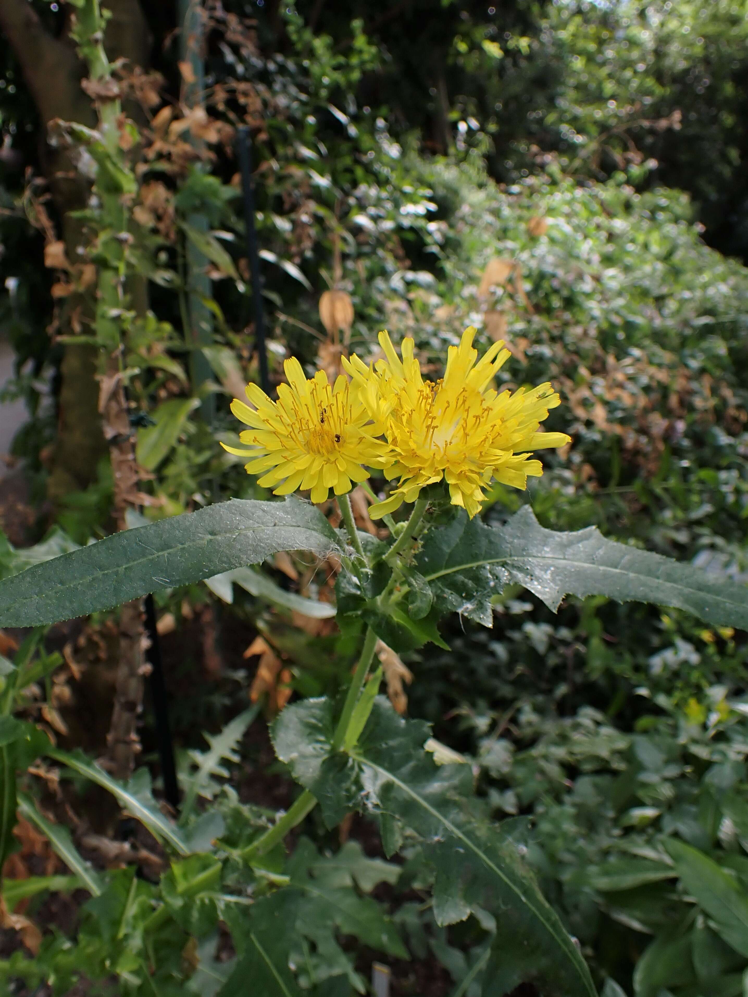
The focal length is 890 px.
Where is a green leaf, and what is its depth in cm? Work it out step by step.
Position in the image: (128, 797)
Edges: (51, 748), (188, 849)
Size in pixels = √((188 − 51)² + (849 − 748)²) = 170 px
Real size ≈ 5.6 cm
Depth = focal length × real size ÷ size in pixels = 890 × 5.6 ÷ 170 = 29.3 cm
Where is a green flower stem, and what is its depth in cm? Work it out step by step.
Position in the image: (336, 742)
Edges: (151, 918), (375, 634)
Size in pixels = √((375 − 151)² + (918 − 634)²) = 362 px
Real size ≈ 10.2 cm
Depth = focal length × real size ÷ size in pixels = 890 × 10.2 ÷ 362 = 25.1 cm
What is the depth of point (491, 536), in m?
0.231
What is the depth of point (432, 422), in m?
0.200
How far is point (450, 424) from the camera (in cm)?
20.2
